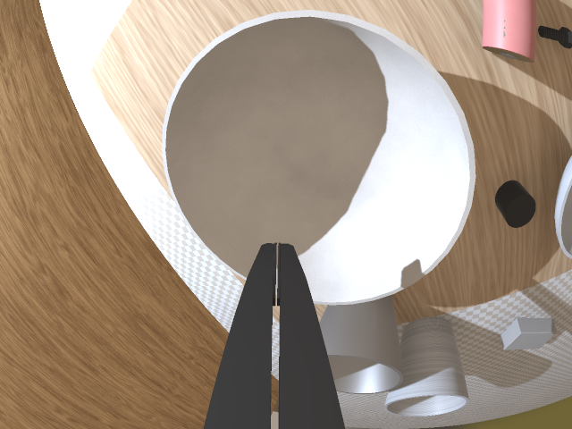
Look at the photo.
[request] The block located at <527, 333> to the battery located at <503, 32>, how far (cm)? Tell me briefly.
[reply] Approximately 29.9cm.
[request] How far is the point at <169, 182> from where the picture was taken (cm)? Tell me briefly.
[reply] 14.9cm from the camera.
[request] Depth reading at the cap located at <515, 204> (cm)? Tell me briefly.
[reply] About 12.3cm from the camera.
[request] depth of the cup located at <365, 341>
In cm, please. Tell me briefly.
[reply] 16.6cm, roughly.
